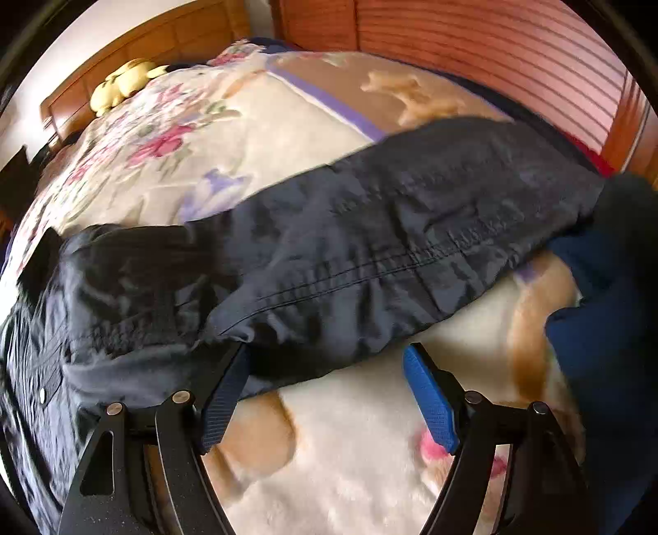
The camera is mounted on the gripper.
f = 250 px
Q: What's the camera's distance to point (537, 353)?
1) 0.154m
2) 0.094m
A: 2)
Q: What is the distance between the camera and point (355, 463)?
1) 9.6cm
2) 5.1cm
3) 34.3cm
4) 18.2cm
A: 1)
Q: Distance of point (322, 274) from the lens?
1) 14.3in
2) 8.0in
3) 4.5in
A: 3)
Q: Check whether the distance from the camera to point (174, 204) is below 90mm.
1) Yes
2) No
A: 2)
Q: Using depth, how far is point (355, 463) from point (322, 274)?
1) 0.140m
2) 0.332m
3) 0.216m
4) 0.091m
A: 4)
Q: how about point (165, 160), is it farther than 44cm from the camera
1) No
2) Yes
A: 1)
